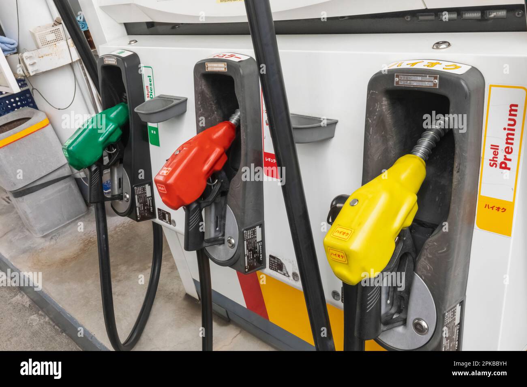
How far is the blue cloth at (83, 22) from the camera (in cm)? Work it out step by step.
Edges: (78, 14), (85, 30)
Real span ≈ 12.6 cm
Apparent span = √((85 - 78)² + (30 - 14)²) = 17 px
Focal length ≈ 440 px
Distance from the camera = focal length · real span / apparent span = 440 · 12.6 / 17 = 326.1 cm
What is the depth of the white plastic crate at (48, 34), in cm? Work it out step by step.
Edges: (33, 39), (63, 29)
Real span ≈ 21.6 cm
Apparent span = √((63 - 33)² + (39 - 29)²) = 32 px
Distance from the camera = focal length · real span / apparent span = 440 · 21.6 / 32 = 297.0 cm
